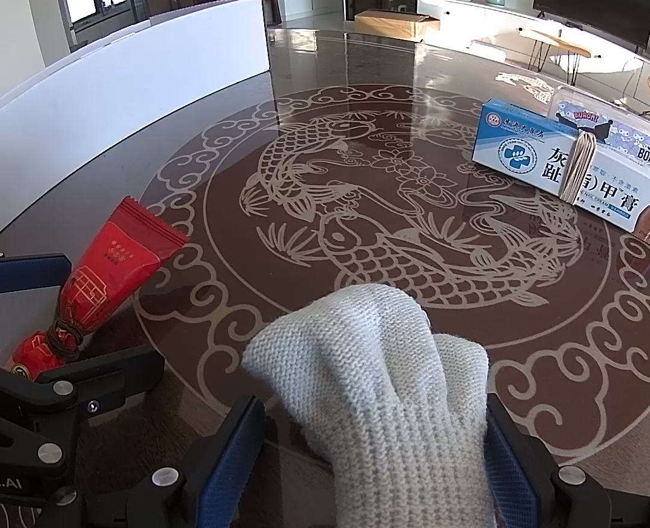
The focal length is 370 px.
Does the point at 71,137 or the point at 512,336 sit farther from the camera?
the point at 71,137
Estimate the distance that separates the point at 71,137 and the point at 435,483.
about 37.4 centimetres
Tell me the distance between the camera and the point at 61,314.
about 13.8 centimetres
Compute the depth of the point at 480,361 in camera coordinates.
about 10.3 centimetres
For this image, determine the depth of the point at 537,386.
about 12.0 centimetres
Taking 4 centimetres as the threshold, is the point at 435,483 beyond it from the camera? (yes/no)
yes
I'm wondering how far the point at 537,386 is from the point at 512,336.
about 2.4 centimetres
